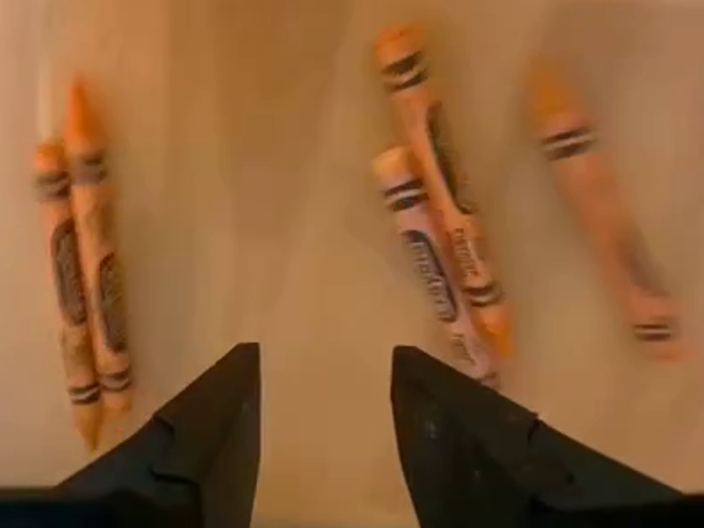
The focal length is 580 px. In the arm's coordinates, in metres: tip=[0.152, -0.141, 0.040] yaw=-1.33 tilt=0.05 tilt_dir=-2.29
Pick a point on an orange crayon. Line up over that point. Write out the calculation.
Orange crayon: at (578, 163)
Spot straight below the gripper: (309, 268)
Error right in the image ~ 0.066 m
Error up in the image ~ 0.029 m
Image right, in the arm's axes = (cos(yaw), sin(yaw)) = (cos(-1.33), sin(-1.33)) = (0.238, -0.971)
Image up, in the arm's axes = (-sin(yaw), cos(yaw)) = (0.971, 0.238)
Move = error right * image right + error up * image up = 0.066 * (0.238, -0.971) + 0.029 * (0.971, 0.238) = (0.044, -0.057) m
Target = tip + move = (0.152, -0.141) + (0.044, -0.057) = (0.196, -0.198) m
Length of the move = sqrt(0.044**2 + (-0.057)**2) = 0.072 m
Lined up to begin with (within 0.02 m)? 0.072 >= 0.02, so no
